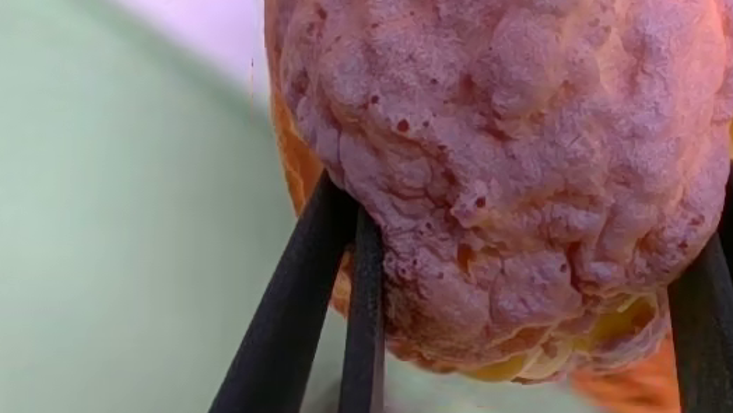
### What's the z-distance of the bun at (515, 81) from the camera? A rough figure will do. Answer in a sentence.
The z-distance from the camera to the bun at (515, 81) is 0.08m.

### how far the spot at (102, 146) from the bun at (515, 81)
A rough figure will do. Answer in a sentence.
A string stretched from the spot at (102, 146) to the bun at (515, 81) would measure 0.25m.

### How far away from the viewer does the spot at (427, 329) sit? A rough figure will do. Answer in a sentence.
The spot at (427, 329) sits 0.10m from the camera.

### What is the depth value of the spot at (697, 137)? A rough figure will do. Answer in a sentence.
The depth of the spot at (697, 137) is 0.09m.

